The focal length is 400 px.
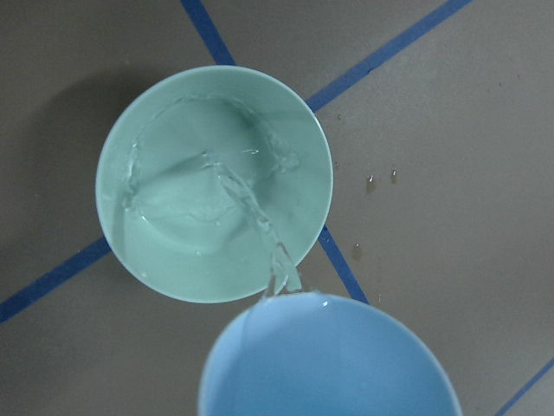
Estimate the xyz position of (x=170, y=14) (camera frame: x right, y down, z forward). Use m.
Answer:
(-0.056, -0.101, 0.209)

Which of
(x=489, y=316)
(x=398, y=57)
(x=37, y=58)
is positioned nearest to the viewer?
(x=37, y=58)

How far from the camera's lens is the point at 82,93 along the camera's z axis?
20.2 cm

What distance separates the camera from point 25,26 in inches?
7.36

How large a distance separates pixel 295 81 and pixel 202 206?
0.10 meters

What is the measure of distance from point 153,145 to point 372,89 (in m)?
0.15

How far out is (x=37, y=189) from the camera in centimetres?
20.4

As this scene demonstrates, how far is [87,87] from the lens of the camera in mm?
202

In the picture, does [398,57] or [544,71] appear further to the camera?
[544,71]

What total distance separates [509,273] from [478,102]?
0.16 m

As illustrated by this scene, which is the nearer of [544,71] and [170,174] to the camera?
[170,174]

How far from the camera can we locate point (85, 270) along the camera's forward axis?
0.728 feet

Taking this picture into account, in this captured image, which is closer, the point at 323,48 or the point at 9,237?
the point at 9,237

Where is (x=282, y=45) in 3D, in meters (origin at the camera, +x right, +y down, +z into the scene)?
(0.003, -0.095, 0.236)

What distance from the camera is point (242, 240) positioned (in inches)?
9.54

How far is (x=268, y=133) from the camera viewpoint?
23.1 cm

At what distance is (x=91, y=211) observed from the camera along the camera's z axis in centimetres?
21.6

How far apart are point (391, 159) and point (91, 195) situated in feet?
0.64

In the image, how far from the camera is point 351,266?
11.50 inches

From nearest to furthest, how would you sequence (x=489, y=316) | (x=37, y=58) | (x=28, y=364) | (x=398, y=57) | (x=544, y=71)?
1. (x=37, y=58)
2. (x=28, y=364)
3. (x=398, y=57)
4. (x=544, y=71)
5. (x=489, y=316)

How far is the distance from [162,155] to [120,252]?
0.06 meters

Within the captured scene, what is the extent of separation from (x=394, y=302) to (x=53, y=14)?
0.29m

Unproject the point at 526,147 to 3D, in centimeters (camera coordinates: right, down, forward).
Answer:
(20.9, -4.9, 33.3)
